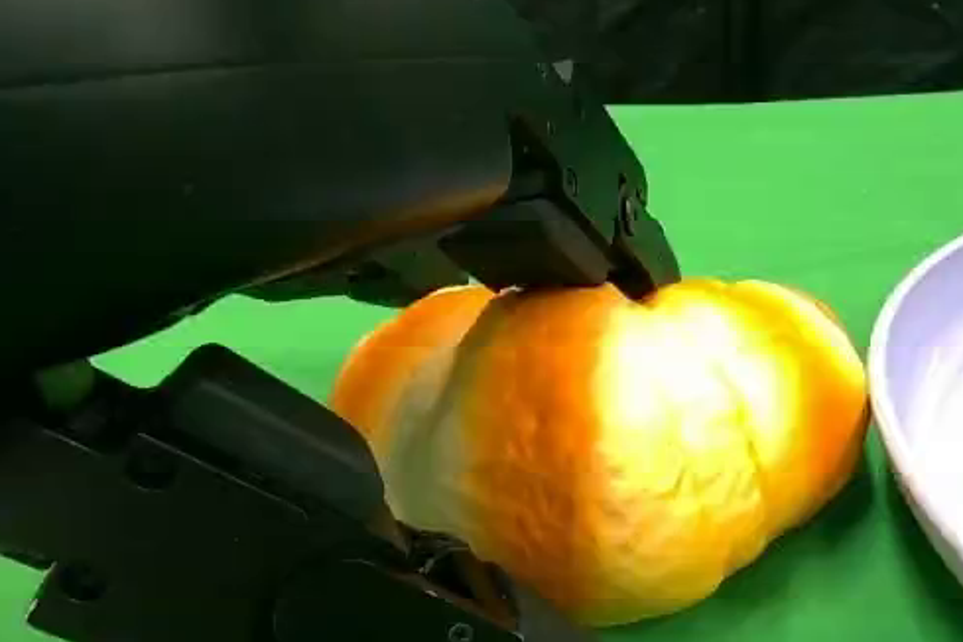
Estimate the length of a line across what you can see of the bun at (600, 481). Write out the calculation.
True size ≈ 5.2 cm
Edge pixels: (595, 289), (604, 625)
Size in pixels = √((604 - 595)² + (625 - 289)²) = 336 px
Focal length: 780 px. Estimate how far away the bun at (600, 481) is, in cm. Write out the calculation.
Distance from the camera = focal length × true size / size in pixels = 780 × 5.2 / 336 = 12.1 cm
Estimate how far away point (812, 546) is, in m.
0.142
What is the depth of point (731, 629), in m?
0.129
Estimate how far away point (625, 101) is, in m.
0.799
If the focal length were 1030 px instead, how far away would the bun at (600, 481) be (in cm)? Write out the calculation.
Distance from the camera = focal length × true size / size in pixels = 1030 × 5.2 / 336 = 15.9 cm
